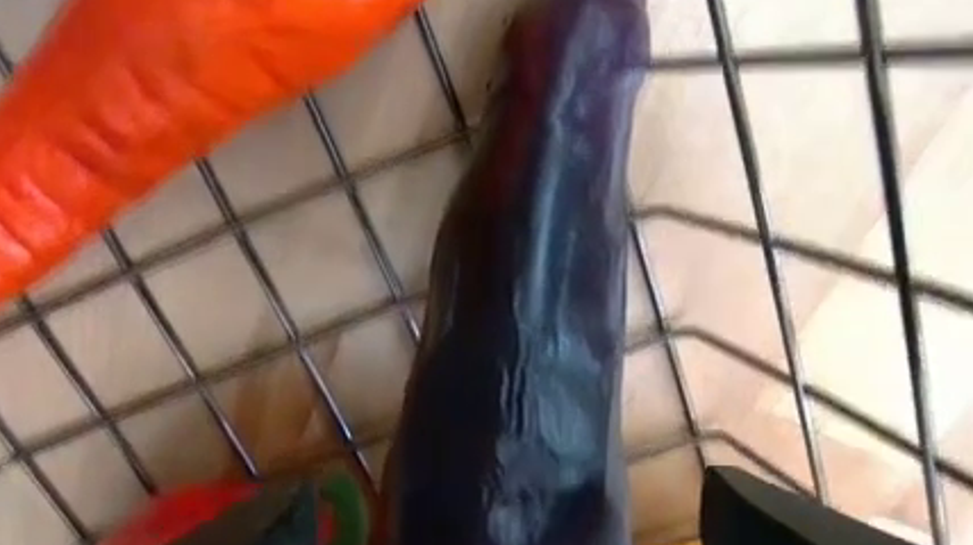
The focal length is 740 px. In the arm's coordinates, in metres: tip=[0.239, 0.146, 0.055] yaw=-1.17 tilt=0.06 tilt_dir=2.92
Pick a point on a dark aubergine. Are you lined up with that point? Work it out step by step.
Dark aubergine: pixel (514, 430)
Spot straight below the gripper: (504, 509)
Error right in the picture ≈ 0.001 m
Error up in the picture ≈ 0.010 m
Picture right, in the arm's axes = (cos(yaw), sin(yaw)) = (cos(-1.17), sin(-1.17)) = (0.390, -0.921)
Picture up, in the arm's axes = (-sin(yaw), cos(yaw)) = (0.921, 0.390)
Move = error right × picture right + error up × picture up = 0.001 × (0.390, -0.921) + 0.010 × (0.921, 0.390) = (0.010, 0.003) m
Goal = tip + move = (0.239, 0.146) + (0.010, 0.003) = (0.249, 0.149) m
Distance to move = √(0.010² + 0.003²) = 0.010 m
Lined up (within 0.02 m)? 0.010 < 0.02, so yes
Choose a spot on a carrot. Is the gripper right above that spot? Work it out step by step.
Carrot: pixel (114, 132)
Spot straight below the gripper: (504, 509)
Error right in the picture ≈ -0.061 m
Error up in the picture ≈ 0.051 m
Picture right, in the arm's axes = (cos(yaw), sin(yaw)) = (cos(-1.17), sin(-1.17)) = (0.390, -0.921)
Picture up, in the arm's axes = (-sin(yaw), cos(yaw)) = (0.921, 0.390)
Move = error right × picture right + error up × picture up = -0.061 × (0.390, -0.921) + 0.051 × (0.921, 0.390) = (0.023, 0.076) m
Goal = tip + move = (0.239, 0.146) + (0.023, 0.076) = (0.262, 0.222) m
Distance to move = √(0.023² + 0.076²) = 0.079 m
Lined up (within 0.02 m)? 0.079 ≥ 0.02, so no
